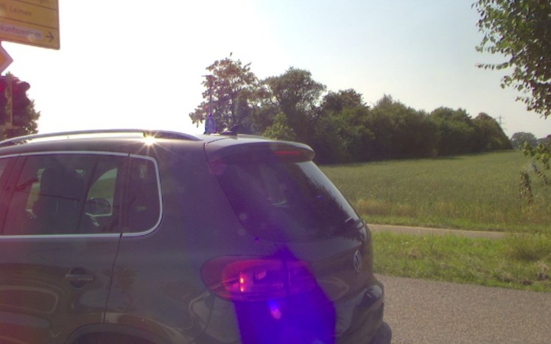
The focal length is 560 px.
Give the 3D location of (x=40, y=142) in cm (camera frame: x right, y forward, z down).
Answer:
(-143, 326, -17)

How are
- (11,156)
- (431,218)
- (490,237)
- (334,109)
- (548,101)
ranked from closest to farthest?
(11,156) < (548,101) < (490,237) < (431,218) < (334,109)

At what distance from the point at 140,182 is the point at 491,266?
6937 millimetres

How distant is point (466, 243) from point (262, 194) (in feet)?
27.9

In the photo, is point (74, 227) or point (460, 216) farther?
point (460, 216)

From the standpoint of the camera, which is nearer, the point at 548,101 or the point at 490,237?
the point at 548,101

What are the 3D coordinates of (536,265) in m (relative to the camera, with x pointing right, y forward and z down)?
(3.67, 8.30, 1.28)

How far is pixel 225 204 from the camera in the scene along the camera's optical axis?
7.92ft

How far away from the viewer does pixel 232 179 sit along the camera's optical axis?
8.28 feet

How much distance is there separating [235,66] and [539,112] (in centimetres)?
6411

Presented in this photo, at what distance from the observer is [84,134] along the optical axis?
9.83 ft

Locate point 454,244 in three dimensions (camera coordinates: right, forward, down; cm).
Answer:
(317, 1031, 126)

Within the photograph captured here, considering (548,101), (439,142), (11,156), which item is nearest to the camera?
(11,156)

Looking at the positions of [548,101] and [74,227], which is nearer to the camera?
[74,227]

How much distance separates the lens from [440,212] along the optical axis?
15.8 metres

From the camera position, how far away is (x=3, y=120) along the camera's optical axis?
13.2 metres

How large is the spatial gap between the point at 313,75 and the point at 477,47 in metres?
41.2

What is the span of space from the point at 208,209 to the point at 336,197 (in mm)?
988

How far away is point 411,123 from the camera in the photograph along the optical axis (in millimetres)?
61776

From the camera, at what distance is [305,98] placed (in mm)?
47681

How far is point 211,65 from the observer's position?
69.3 meters

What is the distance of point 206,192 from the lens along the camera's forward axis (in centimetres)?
245

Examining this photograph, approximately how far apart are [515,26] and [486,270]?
359 cm
